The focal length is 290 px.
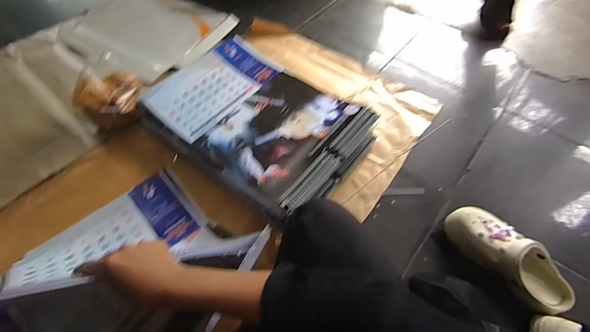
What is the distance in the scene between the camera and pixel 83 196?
801 mm

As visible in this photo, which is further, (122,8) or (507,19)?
(122,8)

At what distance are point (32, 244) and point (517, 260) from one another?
109.0 cm

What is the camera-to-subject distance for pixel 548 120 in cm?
89.2

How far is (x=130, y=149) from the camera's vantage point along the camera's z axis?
882 millimetres

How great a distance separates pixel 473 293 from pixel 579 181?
1.549 ft

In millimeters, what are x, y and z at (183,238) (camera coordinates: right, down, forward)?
(-269, 174, 708)

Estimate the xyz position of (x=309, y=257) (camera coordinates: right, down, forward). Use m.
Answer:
(0.023, 0.151, 0.482)

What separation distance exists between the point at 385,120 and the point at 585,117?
70.6 centimetres

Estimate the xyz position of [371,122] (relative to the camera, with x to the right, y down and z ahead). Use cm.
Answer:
(20.7, -11.7, 79.8)

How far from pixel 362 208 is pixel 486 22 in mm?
942

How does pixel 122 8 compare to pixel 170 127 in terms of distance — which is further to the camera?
pixel 122 8

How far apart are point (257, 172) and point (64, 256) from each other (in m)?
0.49

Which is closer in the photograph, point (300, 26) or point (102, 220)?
point (102, 220)

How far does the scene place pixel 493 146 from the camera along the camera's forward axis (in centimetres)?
83.8

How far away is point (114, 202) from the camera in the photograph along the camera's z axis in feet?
2.61

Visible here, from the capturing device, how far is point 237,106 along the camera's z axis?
2.809 feet

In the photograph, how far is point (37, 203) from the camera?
75.8 centimetres

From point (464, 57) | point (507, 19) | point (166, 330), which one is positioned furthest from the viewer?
point (464, 57)

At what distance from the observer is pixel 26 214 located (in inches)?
29.16

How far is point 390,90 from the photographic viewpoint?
977mm

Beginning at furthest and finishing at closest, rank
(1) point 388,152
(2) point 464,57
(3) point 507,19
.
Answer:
(2) point 464,57 > (3) point 507,19 > (1) point 388,152

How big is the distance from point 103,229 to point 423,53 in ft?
4.23
